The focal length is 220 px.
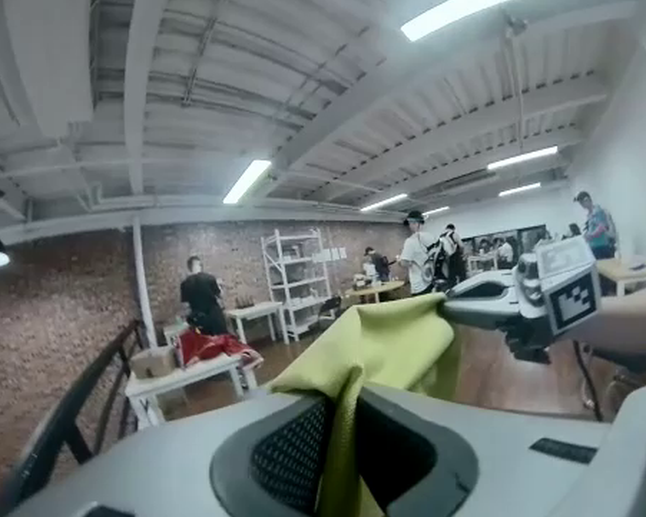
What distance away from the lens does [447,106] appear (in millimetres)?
2219

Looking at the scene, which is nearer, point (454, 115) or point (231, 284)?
point (454, 115)

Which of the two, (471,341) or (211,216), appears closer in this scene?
(471,341)

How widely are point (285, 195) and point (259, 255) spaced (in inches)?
58.79

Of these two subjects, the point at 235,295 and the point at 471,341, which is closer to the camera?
the point at 471,341

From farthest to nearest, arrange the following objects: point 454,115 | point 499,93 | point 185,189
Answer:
1. point 185,189
2. point 454,115
3. point 499,93

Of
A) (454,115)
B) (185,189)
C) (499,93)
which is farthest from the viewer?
(185,189)

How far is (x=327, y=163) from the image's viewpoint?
3.654 m

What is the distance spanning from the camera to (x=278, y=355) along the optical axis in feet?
9.999

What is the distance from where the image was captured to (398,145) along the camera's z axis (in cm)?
321.9

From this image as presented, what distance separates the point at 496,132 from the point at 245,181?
4005 millimetres

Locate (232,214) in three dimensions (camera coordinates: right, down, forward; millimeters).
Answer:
(-1668, -827, 3863)

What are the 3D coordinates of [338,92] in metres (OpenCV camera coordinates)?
(0.135, -1.737, 1.961)

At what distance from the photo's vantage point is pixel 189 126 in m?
1.991

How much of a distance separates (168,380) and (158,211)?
9.808 ft

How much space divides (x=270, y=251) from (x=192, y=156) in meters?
2.167

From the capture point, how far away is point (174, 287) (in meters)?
3.052

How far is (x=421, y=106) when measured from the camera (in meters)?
2.248

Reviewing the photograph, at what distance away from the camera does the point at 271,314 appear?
13.064 feet

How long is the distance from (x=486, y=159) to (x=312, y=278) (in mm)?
4318

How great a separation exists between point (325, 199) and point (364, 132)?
203.6 cm

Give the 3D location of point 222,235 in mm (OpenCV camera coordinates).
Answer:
(-1781, -417, 3703)

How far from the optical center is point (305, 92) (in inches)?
75.31
